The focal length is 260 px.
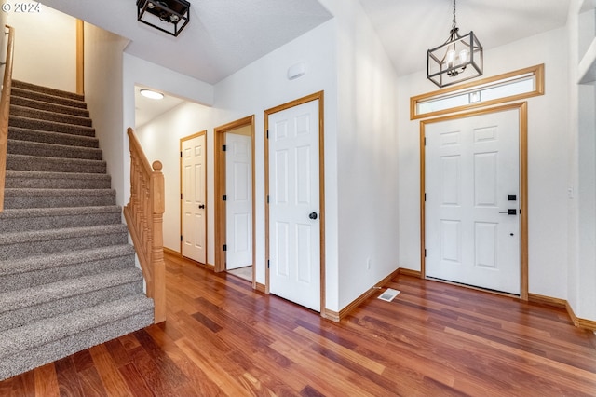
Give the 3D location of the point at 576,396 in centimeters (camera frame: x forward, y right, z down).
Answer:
(146, 157, 111)

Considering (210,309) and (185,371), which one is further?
(210,309)

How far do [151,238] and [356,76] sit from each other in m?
2.45

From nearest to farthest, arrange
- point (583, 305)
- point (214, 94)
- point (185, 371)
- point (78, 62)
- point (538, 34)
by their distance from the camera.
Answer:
point (185, 371) < point (583, 305) < point (538, 34) < point (214, 94) < point (78, 62)

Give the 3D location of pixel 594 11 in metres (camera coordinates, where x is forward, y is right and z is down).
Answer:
(2.11, 2.41, -1.52)

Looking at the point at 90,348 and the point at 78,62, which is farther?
the point at 78,62

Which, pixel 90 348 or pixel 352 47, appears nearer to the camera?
pixel 90 348

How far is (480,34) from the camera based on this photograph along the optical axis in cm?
279

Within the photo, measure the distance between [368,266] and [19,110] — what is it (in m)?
4.70

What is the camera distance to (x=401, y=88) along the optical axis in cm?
357

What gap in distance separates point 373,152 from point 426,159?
94 centimetres

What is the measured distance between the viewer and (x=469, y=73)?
3119 millimetres

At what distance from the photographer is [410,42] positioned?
3.04 metres

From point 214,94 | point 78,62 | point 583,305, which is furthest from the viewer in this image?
point 78,62

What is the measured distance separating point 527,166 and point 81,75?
6669 mm

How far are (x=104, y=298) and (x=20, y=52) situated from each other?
4.67 metres

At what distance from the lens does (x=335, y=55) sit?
2309 millimetres

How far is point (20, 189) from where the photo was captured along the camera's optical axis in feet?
7.98

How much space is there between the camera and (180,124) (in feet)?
14.4

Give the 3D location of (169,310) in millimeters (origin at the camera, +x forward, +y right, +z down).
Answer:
(2512, -1236, 1084)

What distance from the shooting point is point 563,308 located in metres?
2.53

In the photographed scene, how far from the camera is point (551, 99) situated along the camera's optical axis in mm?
2602

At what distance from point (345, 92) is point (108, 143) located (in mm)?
2889
